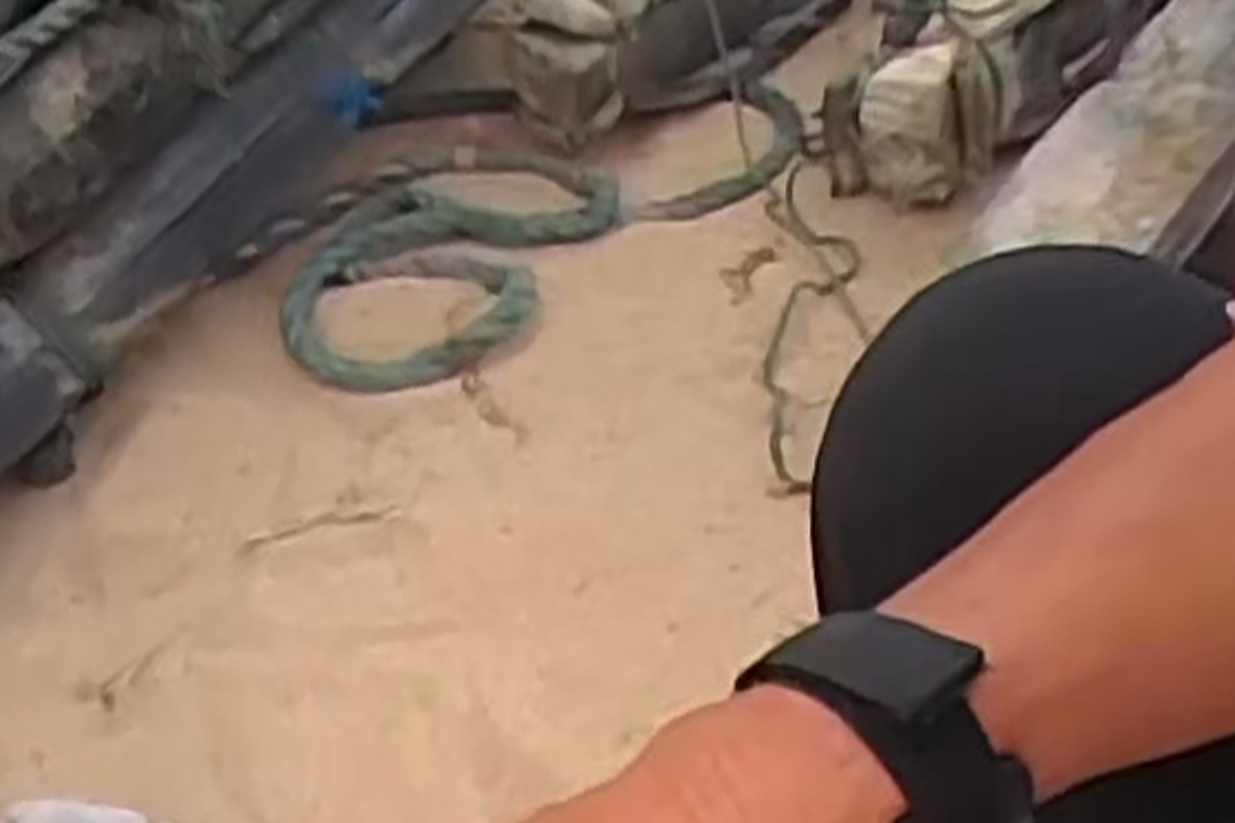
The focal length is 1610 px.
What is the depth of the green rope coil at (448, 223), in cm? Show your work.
Opposite edges: (538, 157), (329, 386)
Physical size ≈ 23.0 cm
Size in pixels = sqrt((538 - 329)^2 + (386 - 157)^2) = 310 px
Depth = focal length * physical size / size in pixels = 1610 * 23.0 / 310 = 119.5 cm
